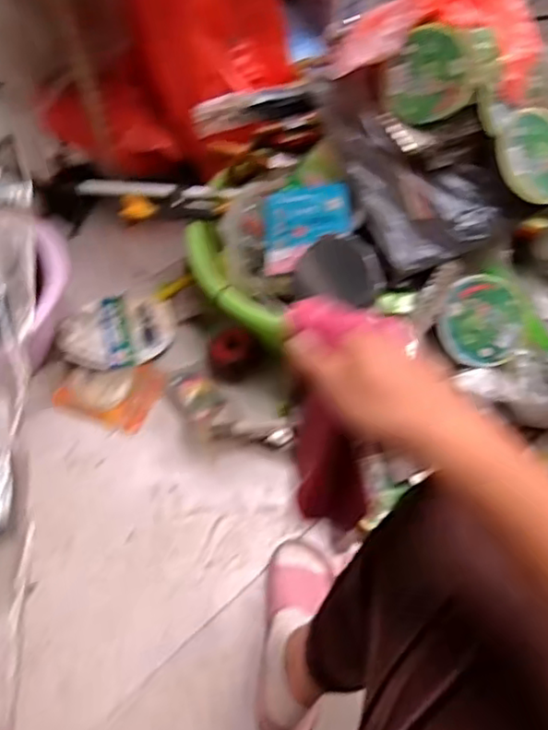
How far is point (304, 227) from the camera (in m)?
1.016
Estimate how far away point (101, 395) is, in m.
1.107
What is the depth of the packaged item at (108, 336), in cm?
117.2
